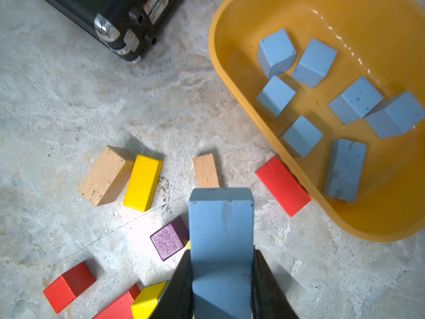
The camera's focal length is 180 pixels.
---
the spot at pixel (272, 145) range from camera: 15.4 cm
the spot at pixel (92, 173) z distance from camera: 20.8 cm
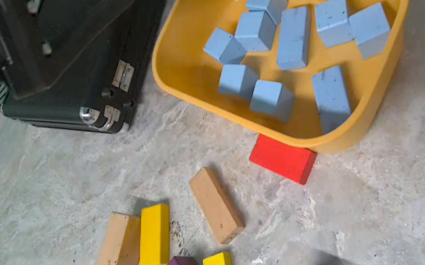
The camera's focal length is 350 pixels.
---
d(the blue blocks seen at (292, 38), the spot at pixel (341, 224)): 17.9 cm
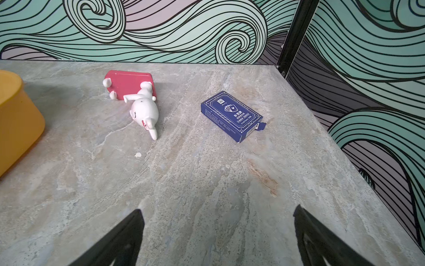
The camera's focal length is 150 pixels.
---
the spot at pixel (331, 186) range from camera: 21.4 cm
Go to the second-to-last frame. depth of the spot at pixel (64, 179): 52.8 cm
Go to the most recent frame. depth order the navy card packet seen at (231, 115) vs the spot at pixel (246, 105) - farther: the spot at pixel (246, 105)
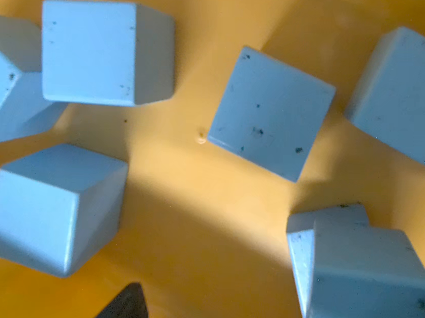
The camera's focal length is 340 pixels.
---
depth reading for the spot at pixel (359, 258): 9.0 cm
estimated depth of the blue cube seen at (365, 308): 8.4 cm
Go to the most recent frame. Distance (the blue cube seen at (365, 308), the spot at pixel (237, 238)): 6.3 cm
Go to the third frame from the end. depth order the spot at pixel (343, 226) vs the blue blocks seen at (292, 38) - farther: the blue blocks seen at (292, 38)
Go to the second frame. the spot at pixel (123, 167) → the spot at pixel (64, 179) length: 11.1 cm
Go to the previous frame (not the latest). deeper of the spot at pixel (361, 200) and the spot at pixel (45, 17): the spot at pixel (45, 17)
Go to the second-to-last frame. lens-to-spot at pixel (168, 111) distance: 27.2 cm
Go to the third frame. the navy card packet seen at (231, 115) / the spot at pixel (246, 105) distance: 7.0 cm
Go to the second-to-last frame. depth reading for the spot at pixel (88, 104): 26.0 cm
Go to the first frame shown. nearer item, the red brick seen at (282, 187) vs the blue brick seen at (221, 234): the blue brick
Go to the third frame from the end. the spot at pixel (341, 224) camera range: 29.1 cm
